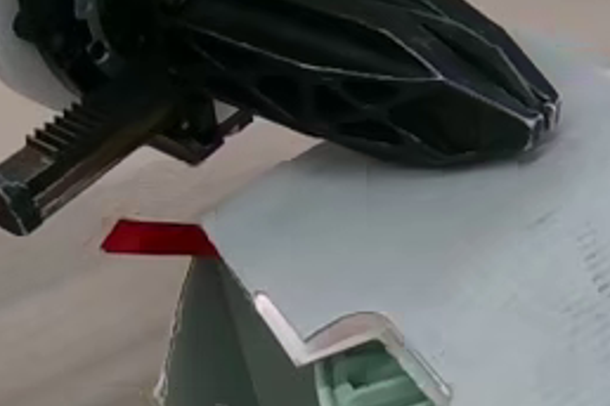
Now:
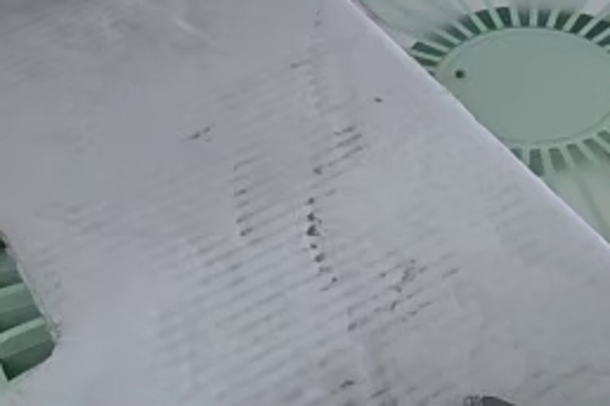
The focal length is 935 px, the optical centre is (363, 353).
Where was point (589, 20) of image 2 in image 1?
out of view
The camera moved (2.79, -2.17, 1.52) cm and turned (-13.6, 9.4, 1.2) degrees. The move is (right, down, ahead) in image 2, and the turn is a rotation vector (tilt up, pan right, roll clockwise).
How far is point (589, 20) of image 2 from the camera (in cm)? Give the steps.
Same point in image 1: out of view, so can't triangulate
Estimated depth ≈ 15.1 cm
